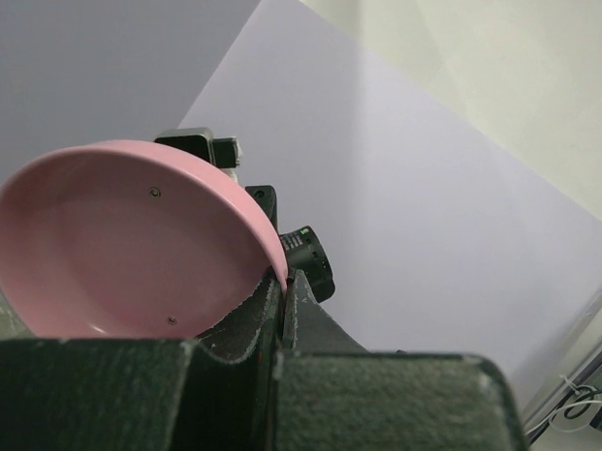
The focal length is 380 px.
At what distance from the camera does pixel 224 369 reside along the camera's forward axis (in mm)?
43

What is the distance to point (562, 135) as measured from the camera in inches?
31.61

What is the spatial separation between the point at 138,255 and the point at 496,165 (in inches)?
32.44

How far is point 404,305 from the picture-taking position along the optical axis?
0.842m

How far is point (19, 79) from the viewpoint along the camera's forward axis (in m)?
0.559

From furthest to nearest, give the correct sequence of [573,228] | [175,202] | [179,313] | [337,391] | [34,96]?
[573,228]
[34,96]
[179,313]
[175,202]
[337,391]

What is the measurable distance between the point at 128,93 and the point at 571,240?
3.134ft

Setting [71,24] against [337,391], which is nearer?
[337,391]

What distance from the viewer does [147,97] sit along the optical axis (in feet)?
2.536

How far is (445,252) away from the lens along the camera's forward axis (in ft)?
2.706

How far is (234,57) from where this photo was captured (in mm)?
869

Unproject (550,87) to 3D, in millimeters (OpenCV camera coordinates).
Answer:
(531, -294, 801)

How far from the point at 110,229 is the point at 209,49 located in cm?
80.4

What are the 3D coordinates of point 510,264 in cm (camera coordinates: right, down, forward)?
(45.3, 8.5, 81.1)

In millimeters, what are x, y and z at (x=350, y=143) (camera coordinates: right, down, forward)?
(109, -181, 841)

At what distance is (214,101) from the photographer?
881 millimetres

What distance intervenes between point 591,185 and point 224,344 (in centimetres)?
97.1

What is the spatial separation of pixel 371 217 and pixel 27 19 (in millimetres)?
681

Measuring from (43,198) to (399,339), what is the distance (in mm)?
820

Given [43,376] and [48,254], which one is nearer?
[43,376]

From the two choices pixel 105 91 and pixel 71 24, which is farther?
pixel 105 91

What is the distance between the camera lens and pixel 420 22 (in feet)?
2.715

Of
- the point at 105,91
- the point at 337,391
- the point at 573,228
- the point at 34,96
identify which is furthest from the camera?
the point at 573,228
